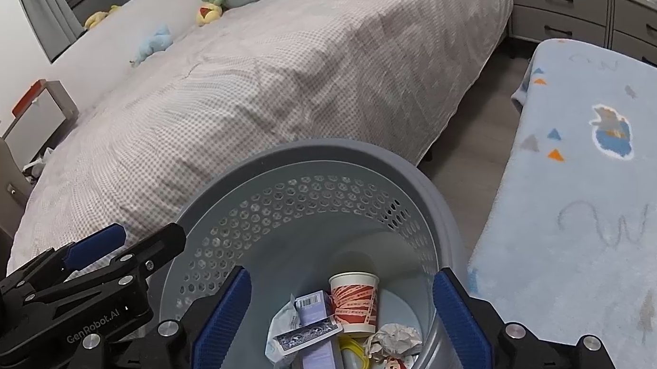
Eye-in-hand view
[request] Quick check: is the cup less than 100 mm wide? Format: JSON
[reply] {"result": true}
[request] What 3D move in camera directions (left/right, up/down, forward/back) takes the cup at [354, 289] to the position of the grey perforated bin at [306, 212]? I need it in mm. Positive means right and down and forward. Format: JSON
[reply] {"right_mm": -55, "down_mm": -106, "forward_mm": -50}
